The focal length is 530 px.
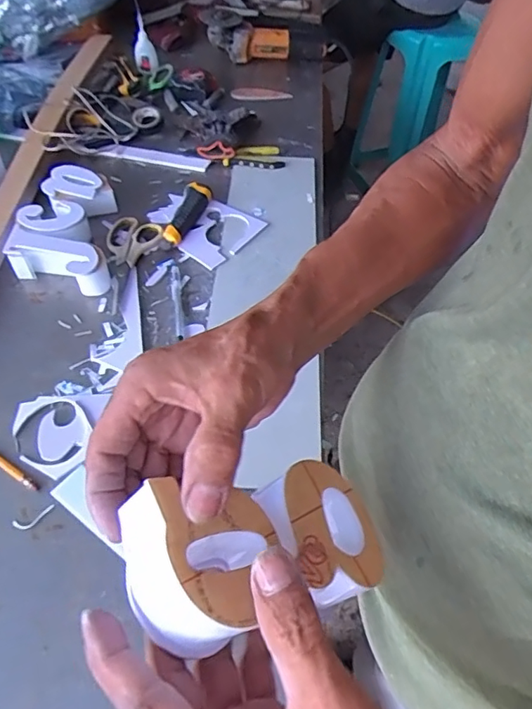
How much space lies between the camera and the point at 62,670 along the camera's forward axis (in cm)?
44.5

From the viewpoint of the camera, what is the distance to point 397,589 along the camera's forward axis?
0.320 m

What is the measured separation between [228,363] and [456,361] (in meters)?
0.131

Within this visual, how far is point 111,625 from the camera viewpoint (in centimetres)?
24.9

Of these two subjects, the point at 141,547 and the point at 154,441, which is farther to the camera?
the point at 154,441

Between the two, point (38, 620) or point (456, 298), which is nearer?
point (456, 298)

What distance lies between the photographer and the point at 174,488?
0.823 feet

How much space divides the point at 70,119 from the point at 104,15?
36.7 cm

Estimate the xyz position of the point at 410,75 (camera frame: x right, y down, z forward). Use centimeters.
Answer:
(43.9, -84.8, 153.4)

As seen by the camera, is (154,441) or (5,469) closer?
(154,441)

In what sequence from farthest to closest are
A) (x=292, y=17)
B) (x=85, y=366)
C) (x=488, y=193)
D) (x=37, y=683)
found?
(x=292, y=17)
(x=85, y=366)
(x=37, y=683)
(x=488, y=193)

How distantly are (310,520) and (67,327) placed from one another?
1.611 ft

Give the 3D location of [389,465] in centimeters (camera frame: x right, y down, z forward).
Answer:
(7.5, 6.6, 32.0)

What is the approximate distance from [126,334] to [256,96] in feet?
2.201

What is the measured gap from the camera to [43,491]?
21.32 inches

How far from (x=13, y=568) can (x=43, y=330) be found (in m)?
0.288

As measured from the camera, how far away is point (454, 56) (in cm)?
150.7

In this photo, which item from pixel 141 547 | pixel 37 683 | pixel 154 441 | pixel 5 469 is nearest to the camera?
pixel 141 547

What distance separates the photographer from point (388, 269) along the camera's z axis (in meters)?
0.362

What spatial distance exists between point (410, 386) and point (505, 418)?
2.45 inches

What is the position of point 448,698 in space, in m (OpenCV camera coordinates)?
(0.123, 0.230, 0.367)

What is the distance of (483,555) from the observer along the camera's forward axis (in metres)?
0.272

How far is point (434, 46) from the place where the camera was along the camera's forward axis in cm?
146.8
